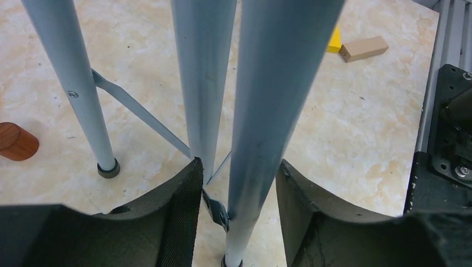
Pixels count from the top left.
Which side of the wooden block at (361, 49) do I nudge, left or right, so it ends up farther from the middle of the image? Left.
Applying a synthetic depth-of-field filter focused right near the lens, which would lose less detail, the wooden cylinder at (18, 142) or the wooden block at (361, 49)? The wooden cylinder.
When laying out callouts, which side of the wooden cylinder at (18, 142), right or left, is farther from the gripper? Left.
Seen from the camera, to align the gripper with the wooden block at (361, 49), should I move the gripper left or right? Right.
Is the left half of the image free of the wooden cylinder at (18, 142)? No.
With a depth crop keeping only points closer than some threshold, which of the wooden cylinder at (18, 142) or the wooden block at (361, 49) could be kept while the other is removed? The wooden cylinder.
